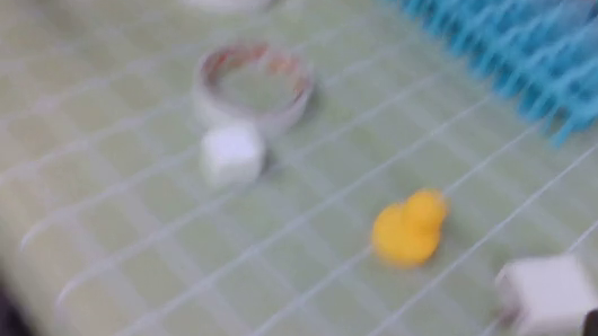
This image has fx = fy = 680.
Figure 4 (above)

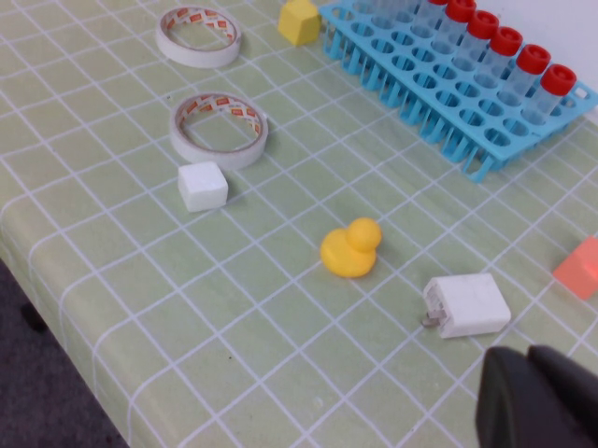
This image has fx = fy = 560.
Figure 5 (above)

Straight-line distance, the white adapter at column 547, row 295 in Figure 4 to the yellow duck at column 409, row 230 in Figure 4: 100 millimetres.
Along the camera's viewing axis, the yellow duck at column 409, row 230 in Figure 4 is 466 millimetres out.
